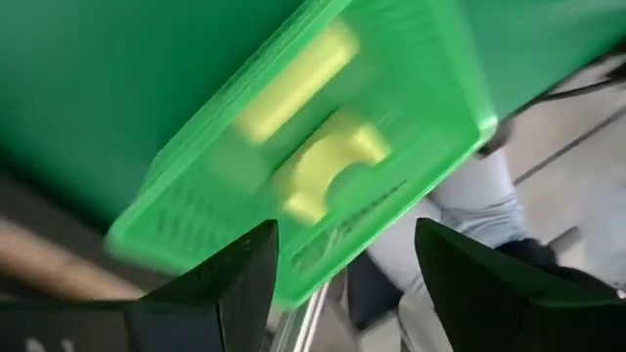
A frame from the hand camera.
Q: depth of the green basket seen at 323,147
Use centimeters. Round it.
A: 18 centimeters.
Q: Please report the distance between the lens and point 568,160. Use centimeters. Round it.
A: Its depth is about 204 centimeters.
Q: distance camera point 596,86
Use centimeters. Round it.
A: About 27 centimeters.
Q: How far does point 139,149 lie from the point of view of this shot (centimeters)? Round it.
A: Roughly 16 centimeters from the viewpoint.
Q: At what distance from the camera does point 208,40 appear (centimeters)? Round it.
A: That's 15 centimeters.
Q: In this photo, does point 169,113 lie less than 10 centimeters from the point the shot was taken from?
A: no
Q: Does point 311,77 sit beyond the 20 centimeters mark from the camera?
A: no
